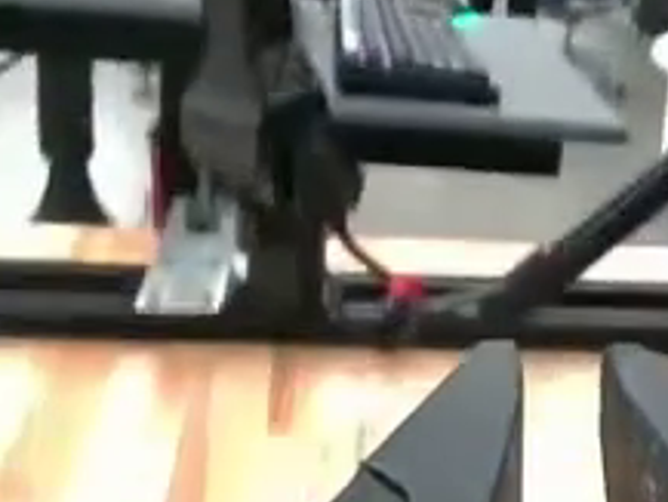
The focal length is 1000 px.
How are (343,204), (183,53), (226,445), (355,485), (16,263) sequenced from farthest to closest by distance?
(183,53) > (16,263) > (343,204) > (226,445) > (355,485)

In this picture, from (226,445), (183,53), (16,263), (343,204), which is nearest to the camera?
(226,445)

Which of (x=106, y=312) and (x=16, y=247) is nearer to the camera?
(x=106, y=312)

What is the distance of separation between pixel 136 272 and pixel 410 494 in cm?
60.6

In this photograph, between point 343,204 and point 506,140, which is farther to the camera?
point 506,140

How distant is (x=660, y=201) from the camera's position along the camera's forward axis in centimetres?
58.8

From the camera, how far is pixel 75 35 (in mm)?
908

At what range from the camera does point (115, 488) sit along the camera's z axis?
48.6 centimetres

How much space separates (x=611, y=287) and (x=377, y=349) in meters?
0.178

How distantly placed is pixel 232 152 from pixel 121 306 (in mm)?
121

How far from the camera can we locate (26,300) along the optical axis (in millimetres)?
627

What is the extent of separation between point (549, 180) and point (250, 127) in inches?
19.32

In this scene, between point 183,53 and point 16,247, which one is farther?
point 183,53

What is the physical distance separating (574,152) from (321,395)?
0.486 meters

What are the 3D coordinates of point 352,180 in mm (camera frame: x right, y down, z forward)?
(13, -44, 614)

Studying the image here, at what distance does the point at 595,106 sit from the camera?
3.205ft

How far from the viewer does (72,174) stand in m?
2.839

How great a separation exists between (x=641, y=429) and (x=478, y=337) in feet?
1.781

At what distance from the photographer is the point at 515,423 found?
8.5 centimetres

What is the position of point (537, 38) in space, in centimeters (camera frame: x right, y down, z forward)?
(26.9, -28.1, 128.6)

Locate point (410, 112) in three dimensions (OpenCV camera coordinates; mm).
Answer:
(73, -127, 912)

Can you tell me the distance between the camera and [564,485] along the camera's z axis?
494mm

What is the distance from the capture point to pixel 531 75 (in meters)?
1.082
